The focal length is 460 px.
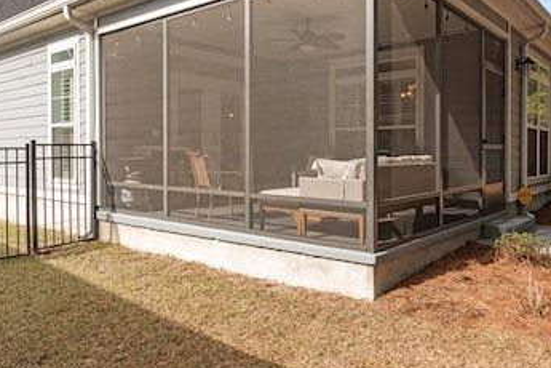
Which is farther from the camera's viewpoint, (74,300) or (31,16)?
(31,16)

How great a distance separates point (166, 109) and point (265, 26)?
1702 millimetres

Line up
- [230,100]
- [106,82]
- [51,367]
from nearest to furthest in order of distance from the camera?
[51,367]
[230,100]
[106,82]

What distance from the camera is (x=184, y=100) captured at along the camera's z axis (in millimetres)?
5988

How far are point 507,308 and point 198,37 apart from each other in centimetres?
438

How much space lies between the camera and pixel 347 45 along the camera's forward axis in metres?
4.71

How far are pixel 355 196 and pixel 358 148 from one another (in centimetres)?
45

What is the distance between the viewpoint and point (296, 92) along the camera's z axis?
4.36m

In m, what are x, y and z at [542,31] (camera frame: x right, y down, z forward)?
(4.10, -2.34, 6.61)

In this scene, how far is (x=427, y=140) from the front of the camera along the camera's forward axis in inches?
191

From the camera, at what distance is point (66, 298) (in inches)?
175

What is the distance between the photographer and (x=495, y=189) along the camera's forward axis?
6.16 m

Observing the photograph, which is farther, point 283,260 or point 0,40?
point 0,40

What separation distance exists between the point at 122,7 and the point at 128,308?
12.9 feet

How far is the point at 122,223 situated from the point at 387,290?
3.70 m

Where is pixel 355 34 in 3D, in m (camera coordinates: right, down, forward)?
(0.74, -1.37, 4.10)

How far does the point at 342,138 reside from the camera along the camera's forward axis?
15.3ft

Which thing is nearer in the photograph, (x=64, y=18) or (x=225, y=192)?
(x=225, y=192)

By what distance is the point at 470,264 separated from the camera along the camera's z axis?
469 cm

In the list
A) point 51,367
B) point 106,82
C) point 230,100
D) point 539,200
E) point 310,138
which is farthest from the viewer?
point 539,200

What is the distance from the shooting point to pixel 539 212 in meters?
7.89

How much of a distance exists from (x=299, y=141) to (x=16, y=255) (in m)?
3.95

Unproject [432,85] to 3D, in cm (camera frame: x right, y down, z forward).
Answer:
(171, -107, 482)
